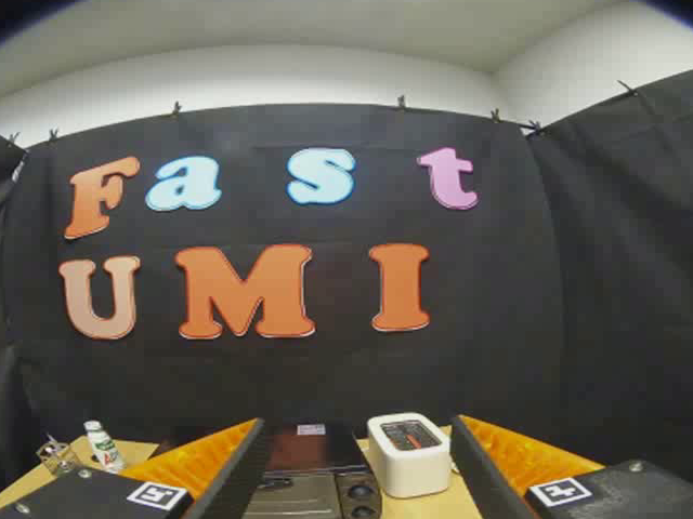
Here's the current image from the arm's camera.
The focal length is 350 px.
* **depth to the green label at x=103, y=446:** 49.0 centimeters
* **the toaster oven at x=314, y=488 depth from viewpoint:** 41.2 centimeters
* **farther object (the white box-shaped appliance at x=407, y=453 | point x=497, y=288):** point x=497, y=288
* **estimated depth of point x=227, y=301:** 87.5 centimeters
* **point x=173, y=168 camera depth:** 91.6 centimeters
* **point x=639, y=342 depth value:** 68.7 centimeters
* **depth at point x=270, y=267:** 89.8 centimeters
